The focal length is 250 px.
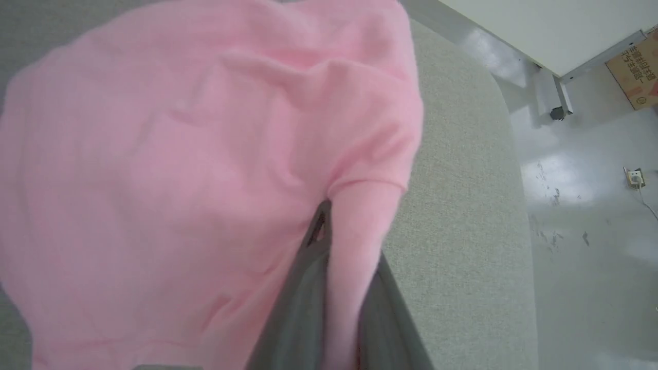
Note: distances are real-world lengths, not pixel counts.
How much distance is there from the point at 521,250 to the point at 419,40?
9.08 inches

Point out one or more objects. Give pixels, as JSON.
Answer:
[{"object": "pink garment", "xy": [153, 170]}]

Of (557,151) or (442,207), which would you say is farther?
(557,151)

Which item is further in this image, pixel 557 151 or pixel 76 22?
pixel 557 151

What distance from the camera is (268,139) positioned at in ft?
0.39

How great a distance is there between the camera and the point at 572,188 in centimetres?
101.0

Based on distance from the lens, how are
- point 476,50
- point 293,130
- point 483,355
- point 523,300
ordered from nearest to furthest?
point 293,130 → point 483,355 → point 523,300 → point 476,50

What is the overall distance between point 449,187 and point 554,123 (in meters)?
1.30

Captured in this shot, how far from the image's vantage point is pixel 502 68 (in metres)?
1.06

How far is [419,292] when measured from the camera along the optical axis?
0.17 metres

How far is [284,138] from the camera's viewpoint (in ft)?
0.39

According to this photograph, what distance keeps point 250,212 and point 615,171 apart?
1752 mm

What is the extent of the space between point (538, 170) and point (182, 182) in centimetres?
121.7

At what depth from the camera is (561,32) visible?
885 mm

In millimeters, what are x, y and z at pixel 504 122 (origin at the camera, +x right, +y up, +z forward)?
(203, 73, 291)

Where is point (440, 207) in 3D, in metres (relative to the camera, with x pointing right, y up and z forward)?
(0.090, -0.018, 0.203)

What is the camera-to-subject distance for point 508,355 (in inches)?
7.19

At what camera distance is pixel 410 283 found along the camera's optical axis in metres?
0.17
